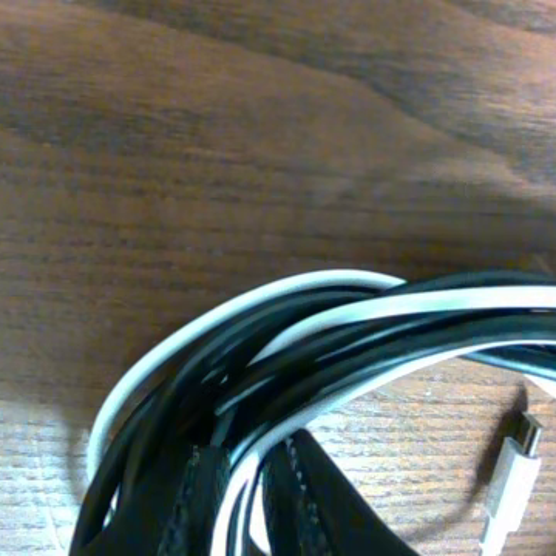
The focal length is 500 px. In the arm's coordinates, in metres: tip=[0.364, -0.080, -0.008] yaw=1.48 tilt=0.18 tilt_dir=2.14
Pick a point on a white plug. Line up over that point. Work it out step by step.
White plug: at (519, 465)
Spot straight below the gripper: (223, 456)
Error right in the image ≈ 0.068 m
Error up in the image ≈ -0.013 m
Image right, in the arm's axes = (cos(yaw), sin(yaw)) = (cos(1.48), sin(1.48)) = (0.091, 0.996)
Image up, in the arm's axes = (-sin(yaw), cos(yaw)) = (-0.996, 0.091)
Move = error right × image right + error up × image up = 0.068 × (0.091, 0.996) + (-0.013) × (-0.996, 0.091) = (0.019, 0.067) m
New position = tip + move = (0.364, -0.080) + (0.019, 0.067) = (0.383, -0.013) m
Length of the move = √(0.019² + 0.067²) = 0.070 m
Lined up already (within 0.02 m)? 0.070 ≥ 0.02, so no
